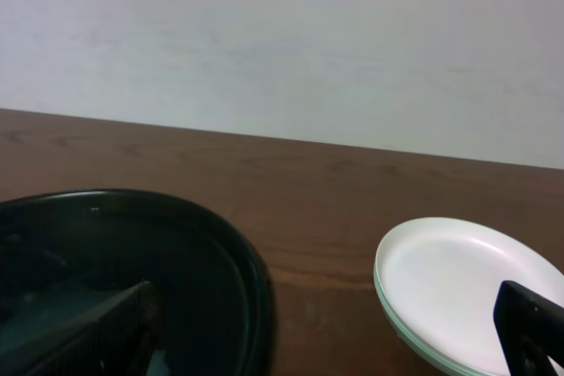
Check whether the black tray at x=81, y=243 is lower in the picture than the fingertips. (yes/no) No.
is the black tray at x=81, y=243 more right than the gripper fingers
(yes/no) no
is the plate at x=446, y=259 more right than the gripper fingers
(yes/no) yes
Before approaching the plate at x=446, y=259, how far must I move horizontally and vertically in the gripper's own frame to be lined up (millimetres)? Aligning the claw with the plate at x=446, y=259 in gripper coordinates takes 128 millimetres right and 144 millimetres down.
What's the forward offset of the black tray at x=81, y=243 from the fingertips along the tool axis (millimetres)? Projected onto the approach axis, the distance from the fingertips to the black tray at x=81, y=243 comes to 209 millimetres.
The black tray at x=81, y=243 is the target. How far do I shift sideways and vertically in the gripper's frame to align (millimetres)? The in-plane displacement from the gripper axis to the black tray at x=81, y=243 amounts to 242 millimetres left and 121 millimetres down.
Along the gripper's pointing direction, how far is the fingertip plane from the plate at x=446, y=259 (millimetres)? In the pointing direction, the distance still to close between the jaws and the plate at x=446, y=259 is 218 millimetres.
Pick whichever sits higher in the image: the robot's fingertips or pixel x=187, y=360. The robot's fingertips are higher in the image.
